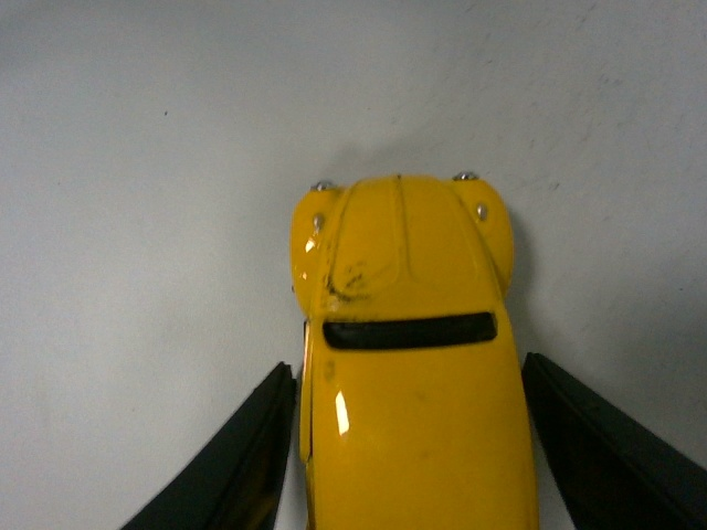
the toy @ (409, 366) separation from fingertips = 0.8 in
